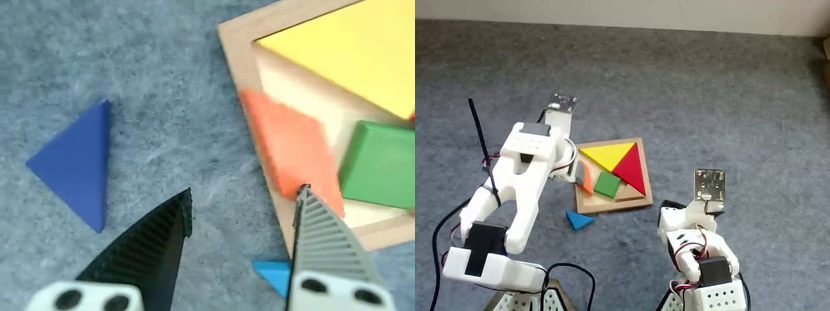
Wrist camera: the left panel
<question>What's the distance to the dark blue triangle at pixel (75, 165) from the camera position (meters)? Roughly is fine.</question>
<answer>0.13</answer>
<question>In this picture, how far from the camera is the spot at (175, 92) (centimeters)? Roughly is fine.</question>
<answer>12</answer>
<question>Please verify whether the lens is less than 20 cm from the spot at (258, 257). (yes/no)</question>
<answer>Yes</answer>
